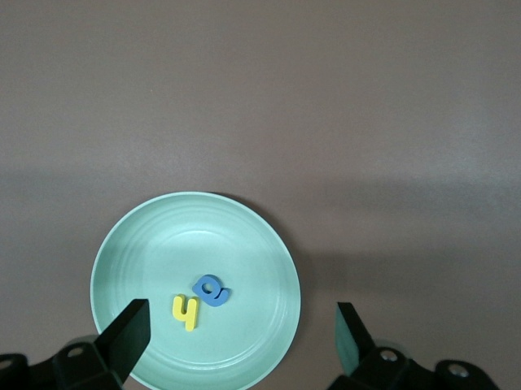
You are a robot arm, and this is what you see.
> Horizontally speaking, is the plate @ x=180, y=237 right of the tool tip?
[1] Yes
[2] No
[2]
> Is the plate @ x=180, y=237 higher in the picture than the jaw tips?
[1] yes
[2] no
[1]
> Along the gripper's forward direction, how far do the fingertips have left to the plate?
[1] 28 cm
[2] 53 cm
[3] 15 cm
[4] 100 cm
[3]
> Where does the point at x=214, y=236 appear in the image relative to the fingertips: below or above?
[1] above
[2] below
[1]
